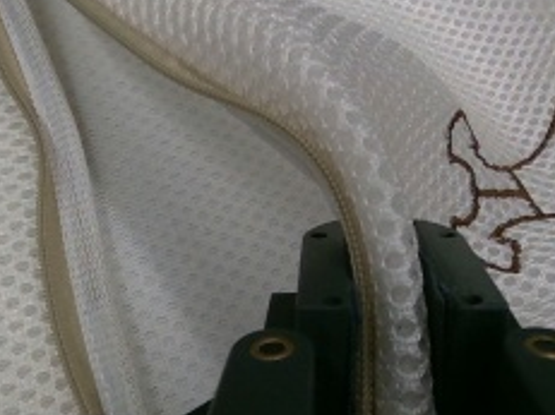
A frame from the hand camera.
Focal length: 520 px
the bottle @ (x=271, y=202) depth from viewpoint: Not visible
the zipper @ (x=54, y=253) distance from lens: 4.7 inches
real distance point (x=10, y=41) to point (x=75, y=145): 1.3 inches
